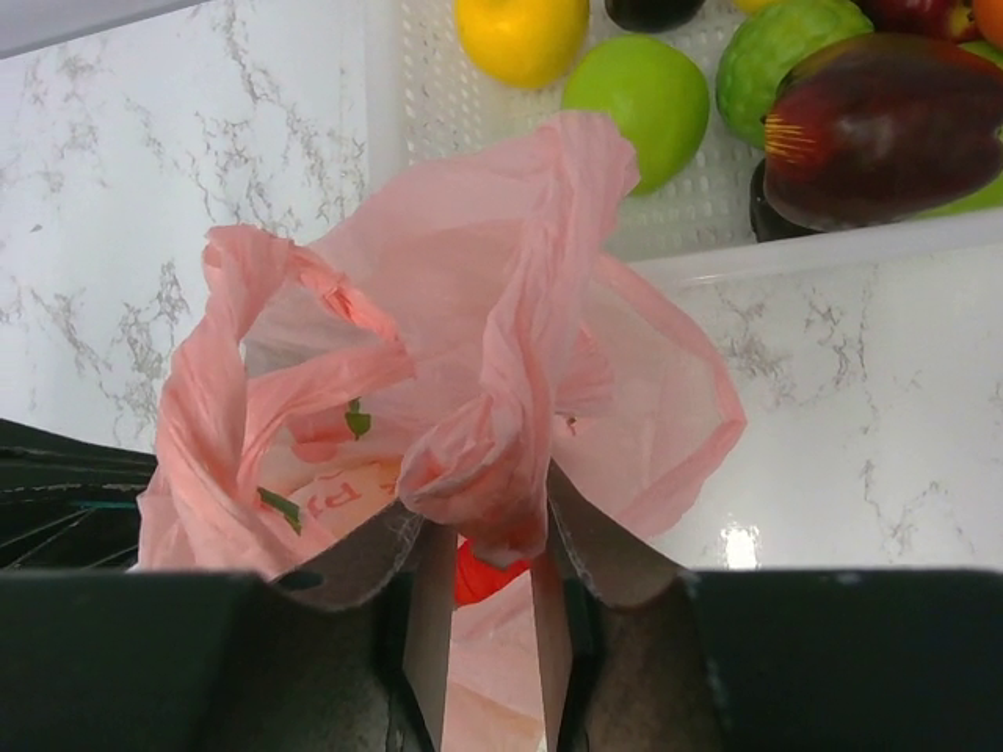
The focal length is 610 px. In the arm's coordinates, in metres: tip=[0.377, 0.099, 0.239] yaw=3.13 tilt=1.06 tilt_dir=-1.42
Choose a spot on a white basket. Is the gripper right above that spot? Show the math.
White basket: at (433, 105)
Where the gripper would land: (601, 474)
Offset right in the picture ≈ -0.076 m
Offset up in the picture ≈ 0.205 m
Picture right, in the arm's axes = (cos(yaw), sin(yaw)) = (cos(3.13), sin(3.13)) = (-1.000, 0.012)
Picture up, in the arm's axes = (-sin(yaw), cos(yaw)) = (-0.012, -1.000)
Move = offset right × picture right + offset up × picture up = -0.076 × (-1.000, 0.012) + 0.205 × (-0.012, -1.000) = (0.074, -0.206) m
Goal = tip + move = (0.377, 0.099) + (0.074, -0.206) = (0.451, -0.107) m
Length of the move = √(0.074² + (-0.206)²) = 0.219 m
Lined up (within 0.02 m)? 0.219 ≥ 0.02, so no
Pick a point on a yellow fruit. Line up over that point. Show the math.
Yellow fruit: at (524, 43)
Where the gripper would land: (601, 474)
Offset right in the picture ≈ -0.026 m
Offset up in the picture ≈ 0.240 m
Picture right, in the arm's axes = (cos(yaw), sin(yaw)) = (cos(3.13), sin(3.13)) = (-1.000, 0.012)
Picture up, in the arm's axes = (-sin(yaw), cos(yaw)) = (-0.012, -1.000)
Move = offset right × picture right + offset up × picture up = -0.026 × (-1.000, 0.012) + 0.240 × (-0.012, -1.000) = (0.023, -0.240) m
Goal = tip + move = (0.377, 0.099) + (0.023, -0.240) = (0.400, -0.141) m
Length of the move = √(0.023² + (-0.240)²) = 0.241 m
Already lined up (within 0.02 m)? 0.241 ≥ 0.02, so no
